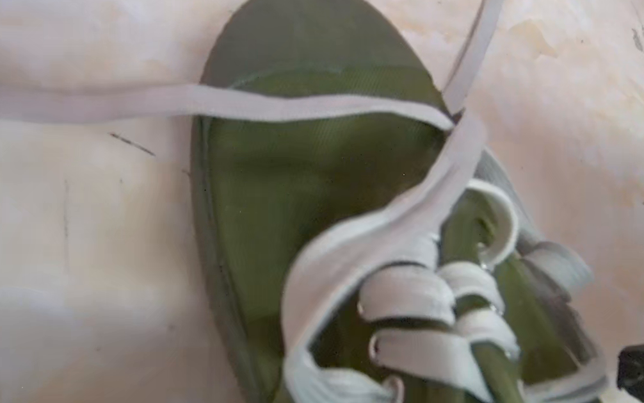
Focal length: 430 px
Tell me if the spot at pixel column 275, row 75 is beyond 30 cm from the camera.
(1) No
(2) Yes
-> (1) No
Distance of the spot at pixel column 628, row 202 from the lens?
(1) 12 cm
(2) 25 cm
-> (2) 25 cm
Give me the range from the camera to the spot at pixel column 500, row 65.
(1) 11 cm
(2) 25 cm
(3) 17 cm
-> (2) 25 cm
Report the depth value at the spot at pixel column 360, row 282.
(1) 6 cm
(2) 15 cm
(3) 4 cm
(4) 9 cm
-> (4) 9 cm
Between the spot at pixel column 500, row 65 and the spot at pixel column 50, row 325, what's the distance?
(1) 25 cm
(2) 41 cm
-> (1) 25 cm
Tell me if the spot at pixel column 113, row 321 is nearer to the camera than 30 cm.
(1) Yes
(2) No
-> (1) Yes
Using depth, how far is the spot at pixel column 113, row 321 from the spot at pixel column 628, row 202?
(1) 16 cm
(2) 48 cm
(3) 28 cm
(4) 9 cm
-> (3) 28 cm
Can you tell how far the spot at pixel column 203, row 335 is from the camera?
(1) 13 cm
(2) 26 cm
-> (1) 13 cm
